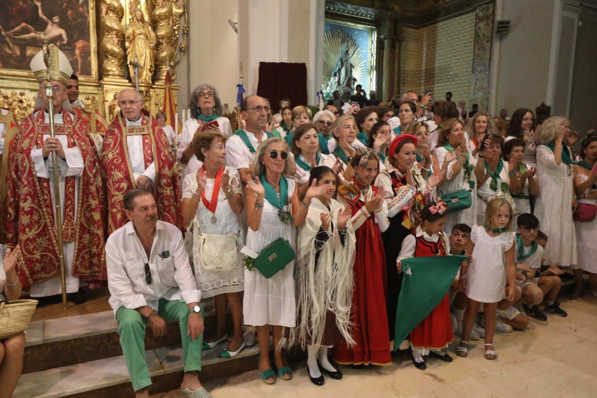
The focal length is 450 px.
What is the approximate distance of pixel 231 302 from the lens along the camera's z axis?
11.0ft

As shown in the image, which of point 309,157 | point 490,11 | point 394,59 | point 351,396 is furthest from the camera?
point 394,59

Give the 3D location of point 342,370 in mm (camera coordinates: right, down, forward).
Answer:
(342, 1342, 3477)

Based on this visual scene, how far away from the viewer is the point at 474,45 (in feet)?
38.5

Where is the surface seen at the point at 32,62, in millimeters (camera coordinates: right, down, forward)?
(-2211, -1137, 3697)

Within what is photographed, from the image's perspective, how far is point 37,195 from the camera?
12.0 ft

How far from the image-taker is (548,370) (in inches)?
141

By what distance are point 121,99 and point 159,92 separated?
468cm

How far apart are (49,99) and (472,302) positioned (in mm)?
3880

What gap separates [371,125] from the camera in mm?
4677

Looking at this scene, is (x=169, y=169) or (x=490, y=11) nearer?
(x=169, y=169)

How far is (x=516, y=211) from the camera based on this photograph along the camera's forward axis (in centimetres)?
468

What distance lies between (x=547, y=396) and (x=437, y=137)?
2.62 meters

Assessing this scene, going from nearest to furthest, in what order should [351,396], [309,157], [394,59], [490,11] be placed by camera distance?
[351,396] < [309,157] < [490,11] < [394,59]

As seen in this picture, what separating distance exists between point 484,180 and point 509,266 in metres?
1.07

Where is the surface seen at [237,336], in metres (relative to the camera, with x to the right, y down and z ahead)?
(-0.47, 1.06, 3.41)

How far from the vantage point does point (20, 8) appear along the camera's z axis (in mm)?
6959

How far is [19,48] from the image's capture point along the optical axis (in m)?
6.96

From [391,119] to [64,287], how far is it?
3877 millimetres

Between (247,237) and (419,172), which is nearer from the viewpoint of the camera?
(247,237)

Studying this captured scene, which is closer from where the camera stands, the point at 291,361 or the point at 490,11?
the point at 291,361

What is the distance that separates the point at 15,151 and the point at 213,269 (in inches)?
80.0

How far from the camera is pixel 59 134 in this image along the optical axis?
12.2 feet
